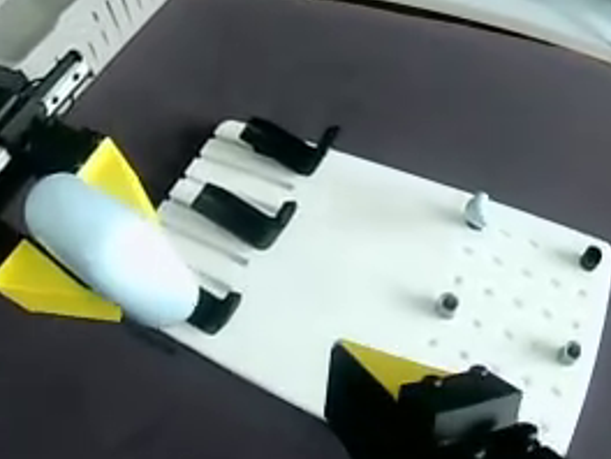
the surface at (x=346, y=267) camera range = 28.8 cm
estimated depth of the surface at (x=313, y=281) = 28.6 cm
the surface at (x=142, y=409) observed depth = 26.0 cm
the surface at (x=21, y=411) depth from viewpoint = 26.0 cm
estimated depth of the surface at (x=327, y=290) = 28.2 cm
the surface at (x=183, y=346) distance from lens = 28.0 cm
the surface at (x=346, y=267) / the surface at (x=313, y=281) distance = 2.1 cm
